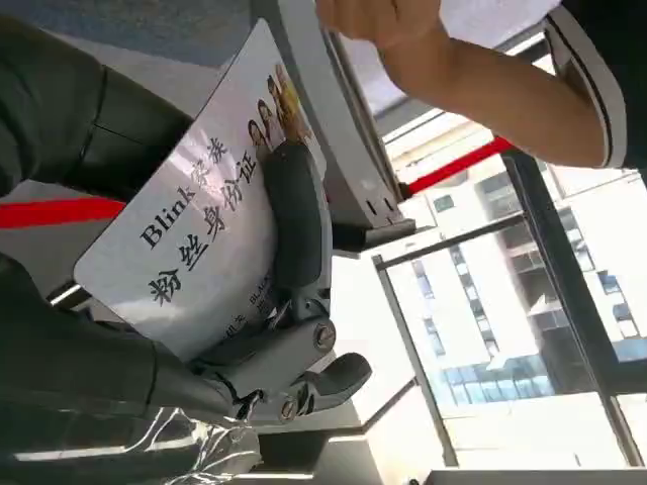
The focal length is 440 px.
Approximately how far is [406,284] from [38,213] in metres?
3.272

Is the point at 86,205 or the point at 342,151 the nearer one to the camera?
the point at 86,205

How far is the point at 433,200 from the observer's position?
358.9 cm

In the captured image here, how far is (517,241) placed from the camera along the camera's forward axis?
3.281 m

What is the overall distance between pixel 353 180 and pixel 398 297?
8.715 feet

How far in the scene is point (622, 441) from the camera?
2916 mm

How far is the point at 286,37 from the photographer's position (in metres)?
1.377

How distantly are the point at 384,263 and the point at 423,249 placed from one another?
368 mm

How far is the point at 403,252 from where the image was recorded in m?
3.725

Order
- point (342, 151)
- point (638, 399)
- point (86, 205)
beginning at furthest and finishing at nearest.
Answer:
point (638, 399) > point (342, 151) > point (86, 205)

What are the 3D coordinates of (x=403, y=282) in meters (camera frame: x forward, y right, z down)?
(3.732, 0.669, 0.337)

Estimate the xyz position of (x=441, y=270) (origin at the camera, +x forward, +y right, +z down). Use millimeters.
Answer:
(3580, 940, 225)

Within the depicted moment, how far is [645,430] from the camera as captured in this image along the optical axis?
9.406 ft

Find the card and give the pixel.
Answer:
(202, 237)

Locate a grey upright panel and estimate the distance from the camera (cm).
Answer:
[334, 132], 129.9 cm

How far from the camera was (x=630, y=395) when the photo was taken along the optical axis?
2895 millimetres

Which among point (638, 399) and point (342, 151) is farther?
point (638, 399)

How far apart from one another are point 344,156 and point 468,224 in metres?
2.429

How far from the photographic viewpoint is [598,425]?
306.9cm
